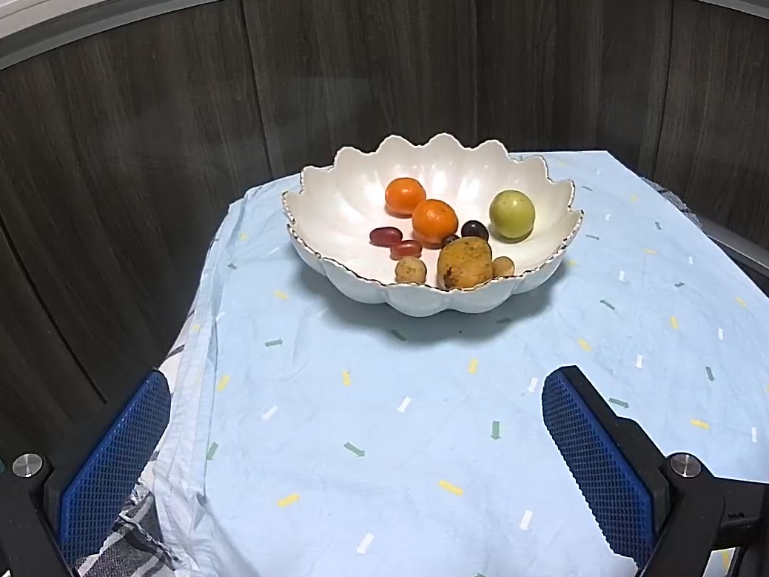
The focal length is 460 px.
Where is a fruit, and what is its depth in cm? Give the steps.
Location: (433, 221)
Edge pixels: (434, 199), (434, 248)
Size in pixels = 248 - 199 = 49 px
Actual size ~ 4.8 cm
Distance from the camera = focal length * actual size / size in pixels = 460 * 4.8 / 49 = 45.1 cm
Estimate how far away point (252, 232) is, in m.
0.51
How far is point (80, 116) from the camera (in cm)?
47.9
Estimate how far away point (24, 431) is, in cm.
57.9
